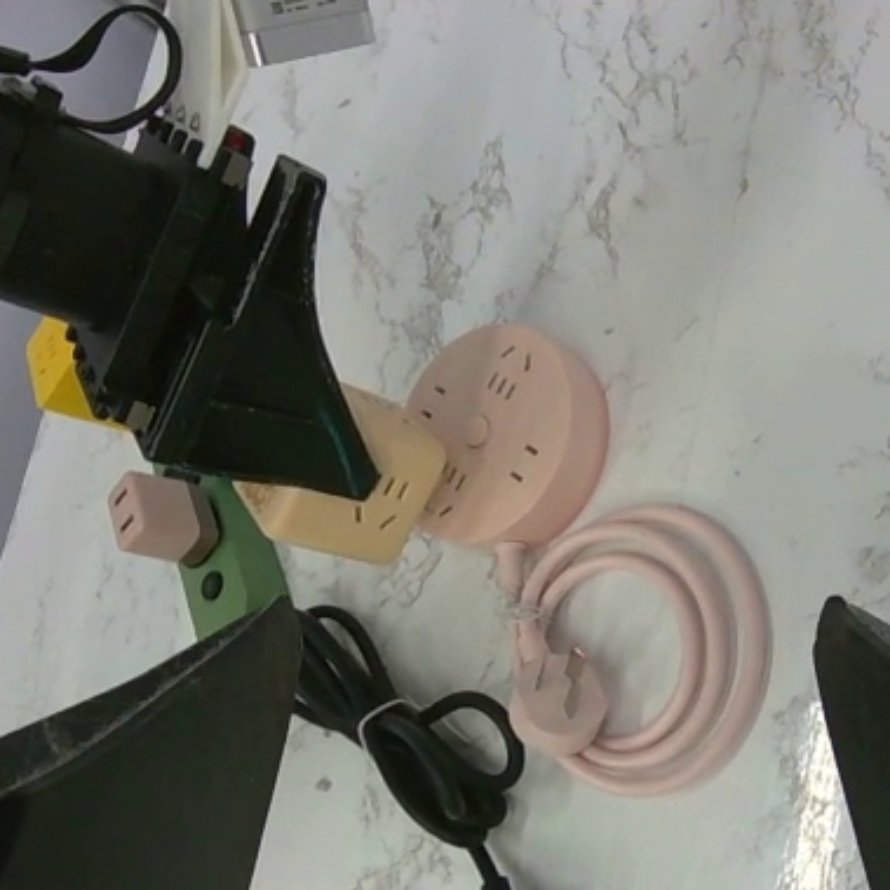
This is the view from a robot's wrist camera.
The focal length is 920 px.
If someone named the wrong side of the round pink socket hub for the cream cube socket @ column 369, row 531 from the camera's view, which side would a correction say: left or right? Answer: left
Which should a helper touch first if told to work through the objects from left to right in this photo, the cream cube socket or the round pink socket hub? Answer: the cream cube socket
